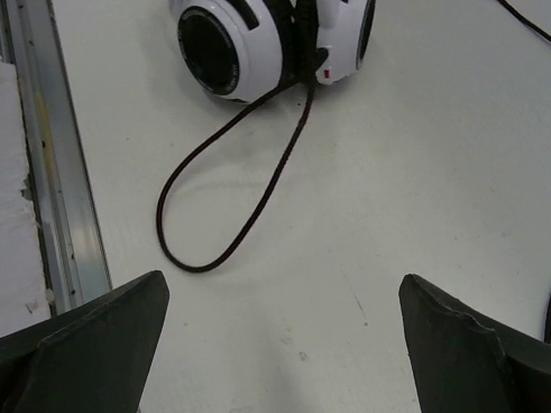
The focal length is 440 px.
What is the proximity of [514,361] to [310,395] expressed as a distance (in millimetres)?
217

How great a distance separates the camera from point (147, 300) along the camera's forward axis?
0.132m

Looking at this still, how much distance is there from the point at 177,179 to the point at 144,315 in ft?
0.774

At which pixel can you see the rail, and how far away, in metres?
[55, 163], 0.370 metres

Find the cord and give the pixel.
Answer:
(264,199)

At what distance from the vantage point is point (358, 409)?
0.862 ft

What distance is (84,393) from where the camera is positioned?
0.309ft

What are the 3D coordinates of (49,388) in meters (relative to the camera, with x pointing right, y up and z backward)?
(-0.042, -0.034, -0.082)

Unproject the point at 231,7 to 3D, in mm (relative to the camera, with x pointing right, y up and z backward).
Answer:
(-30, 138, -317)

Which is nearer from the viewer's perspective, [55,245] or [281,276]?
[281,276]

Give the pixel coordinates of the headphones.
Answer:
(268,28)

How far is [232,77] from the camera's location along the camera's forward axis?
0.336m

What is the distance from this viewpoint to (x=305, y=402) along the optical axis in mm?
266

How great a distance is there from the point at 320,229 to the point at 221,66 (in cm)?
14.2

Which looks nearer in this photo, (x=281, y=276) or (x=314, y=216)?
(x=281, y=276)

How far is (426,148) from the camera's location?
366mm

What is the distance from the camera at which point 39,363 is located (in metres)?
0.079

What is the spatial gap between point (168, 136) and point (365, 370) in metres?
0.243

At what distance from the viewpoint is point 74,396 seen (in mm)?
90

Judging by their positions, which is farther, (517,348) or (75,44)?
(75,44)
